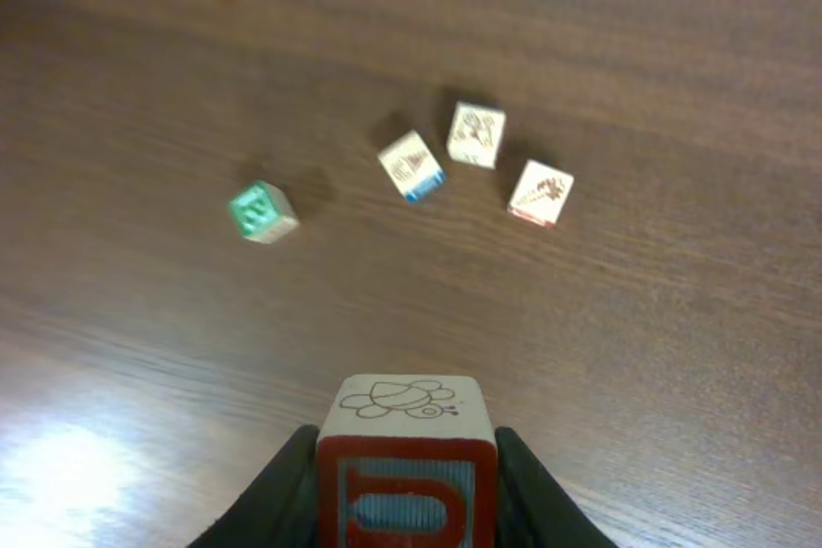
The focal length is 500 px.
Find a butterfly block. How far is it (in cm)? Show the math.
Pixel: (405, 443)
Edge pixels: (317, 461), (497, 461)
Size in pixels = 497 − 317 = 180 px
Physical size ≈ 2.7 cm
Distance from the camera = focal length × physical size / size in pixels = 500 × 2.7 / 180 = 7.5 cm
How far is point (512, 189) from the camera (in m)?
0.339
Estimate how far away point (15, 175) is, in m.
0.399
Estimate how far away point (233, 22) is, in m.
0.373
